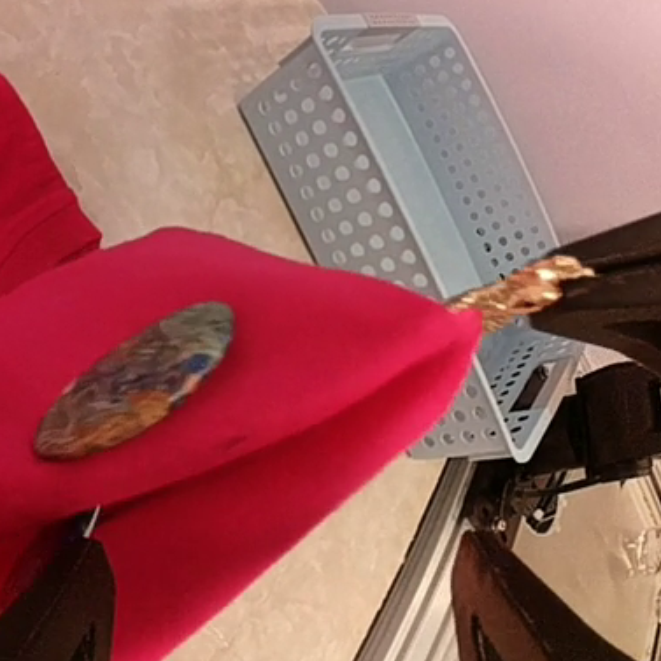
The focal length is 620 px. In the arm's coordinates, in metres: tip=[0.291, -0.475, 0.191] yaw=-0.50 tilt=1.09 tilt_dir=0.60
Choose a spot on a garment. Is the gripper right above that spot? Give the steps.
Garment: at (344, 374)
Spot straight below the gripper: (240, 566)
Error right in the image ≈ 0.001 m
Error up in the image ≈ 0.031 m
Image right, in the arm's axes = (cos(yaw), sin(yaw)) = (cos(-0.50), sin(-0.50)) = (0.878, -0.479)
Image up, in the arm's axes = (-sin(yaw), cos(yaw)) = (0.479, 0.878)
Move = error right × image right + error up × image up = 0.001 × (0.878, -0.479) + 0.031 × (0.479, 0.878) = (0.016, 0.027) m
New position = tip + move = (0.291, -0.475) + (0.016, 0.027) = (0.307, -0.448) m
Length of the move = √(0.016² + 0.027²) = 0.031 m
Lined up (within 0.02 m)? 0.031 ≥ 0.02, so no
